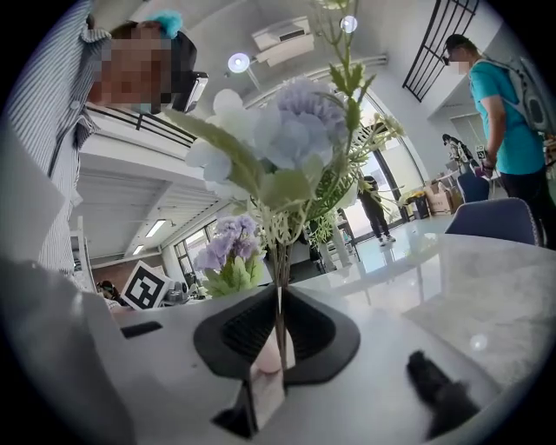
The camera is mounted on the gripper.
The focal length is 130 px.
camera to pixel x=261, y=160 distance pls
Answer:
Maybe 0.09 m.
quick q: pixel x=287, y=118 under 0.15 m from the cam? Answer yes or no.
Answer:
Yes.
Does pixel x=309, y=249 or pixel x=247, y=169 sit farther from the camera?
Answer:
It would be pixel x=309, y=249.
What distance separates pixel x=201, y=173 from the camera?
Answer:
It's roughly 2.11 m from the lens.
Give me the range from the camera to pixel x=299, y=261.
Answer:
It's 2.93 m away.
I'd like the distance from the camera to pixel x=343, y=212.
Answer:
3.00 m.
